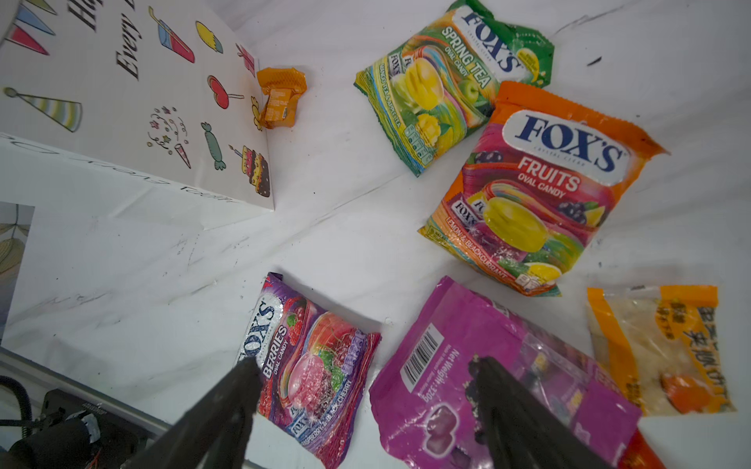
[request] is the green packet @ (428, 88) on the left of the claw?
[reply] no
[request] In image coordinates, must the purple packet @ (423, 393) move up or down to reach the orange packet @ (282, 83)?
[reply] up
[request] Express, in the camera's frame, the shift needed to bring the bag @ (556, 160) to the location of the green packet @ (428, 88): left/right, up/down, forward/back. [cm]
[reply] left 9.2 cm, up 8.1 cm, forward 5.4 cm
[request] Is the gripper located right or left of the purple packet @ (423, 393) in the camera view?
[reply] left
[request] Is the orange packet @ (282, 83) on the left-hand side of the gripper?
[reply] yes
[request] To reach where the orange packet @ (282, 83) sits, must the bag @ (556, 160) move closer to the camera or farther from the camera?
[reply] farther
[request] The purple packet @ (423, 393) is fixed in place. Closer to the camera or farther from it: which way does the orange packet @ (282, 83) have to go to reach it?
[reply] closer
